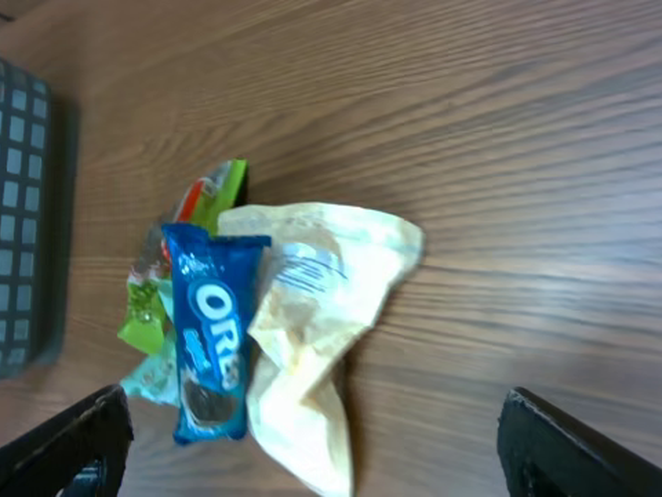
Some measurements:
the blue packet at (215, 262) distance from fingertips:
16.8 centimeters.
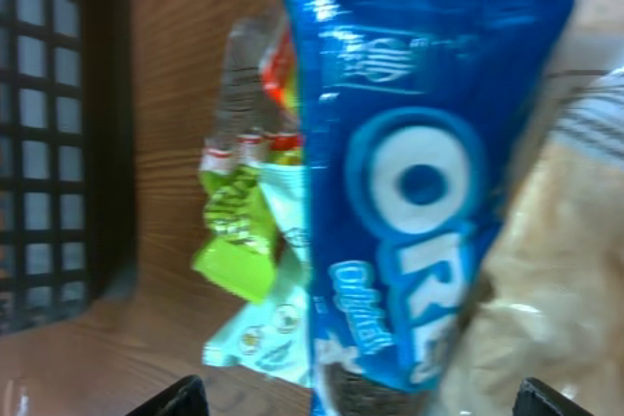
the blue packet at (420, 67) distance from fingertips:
6.9 centimeters.
